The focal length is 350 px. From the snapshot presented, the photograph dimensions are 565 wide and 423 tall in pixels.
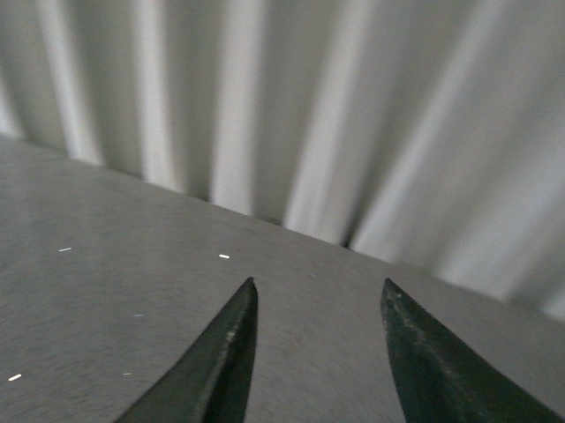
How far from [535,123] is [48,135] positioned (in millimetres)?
846

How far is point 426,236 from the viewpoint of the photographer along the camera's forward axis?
0.606 metres

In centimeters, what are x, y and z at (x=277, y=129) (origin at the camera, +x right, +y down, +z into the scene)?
(-0.8, -13.9, 56.6)

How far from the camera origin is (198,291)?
48.9 centimetres

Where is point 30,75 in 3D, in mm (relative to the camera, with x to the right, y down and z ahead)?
(-456, -256, 631)

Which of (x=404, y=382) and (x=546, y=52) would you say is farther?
(x=546, y=52)

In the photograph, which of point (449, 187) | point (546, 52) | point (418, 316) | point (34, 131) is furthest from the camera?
point (34, 131)

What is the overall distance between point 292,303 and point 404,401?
0.432m

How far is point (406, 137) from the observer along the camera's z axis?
1.676ft

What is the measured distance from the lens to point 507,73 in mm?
431

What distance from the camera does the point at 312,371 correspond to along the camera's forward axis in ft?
1.389

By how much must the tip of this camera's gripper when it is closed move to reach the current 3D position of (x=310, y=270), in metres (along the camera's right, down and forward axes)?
(0.037, 0.066, 0.477)

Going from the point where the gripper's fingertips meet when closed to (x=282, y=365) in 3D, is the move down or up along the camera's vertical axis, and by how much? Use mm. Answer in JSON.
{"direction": "down", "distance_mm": 157}

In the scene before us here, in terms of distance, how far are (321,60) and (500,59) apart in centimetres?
21.9

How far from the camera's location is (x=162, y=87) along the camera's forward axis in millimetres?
543

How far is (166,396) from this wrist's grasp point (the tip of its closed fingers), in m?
0.052

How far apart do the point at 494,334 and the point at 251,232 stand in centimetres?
42.3

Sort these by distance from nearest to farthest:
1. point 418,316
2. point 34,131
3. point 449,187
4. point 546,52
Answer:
point 418,316
point 546,52
point 449,187
point 34,131

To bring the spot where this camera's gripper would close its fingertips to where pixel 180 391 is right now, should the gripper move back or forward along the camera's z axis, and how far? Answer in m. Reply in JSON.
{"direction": "back", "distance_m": 0.041}

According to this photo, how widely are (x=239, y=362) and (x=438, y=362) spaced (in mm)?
40

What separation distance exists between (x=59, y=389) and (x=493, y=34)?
1.983 feet

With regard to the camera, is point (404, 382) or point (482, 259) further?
point (482, 259)

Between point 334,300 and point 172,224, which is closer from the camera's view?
point 334,300

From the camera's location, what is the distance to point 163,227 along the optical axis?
0.588 metres

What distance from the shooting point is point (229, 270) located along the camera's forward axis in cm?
53.8

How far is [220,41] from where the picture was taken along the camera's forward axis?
512 millimetres

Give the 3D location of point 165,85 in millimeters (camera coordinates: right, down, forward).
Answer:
(-179, -202, 538)
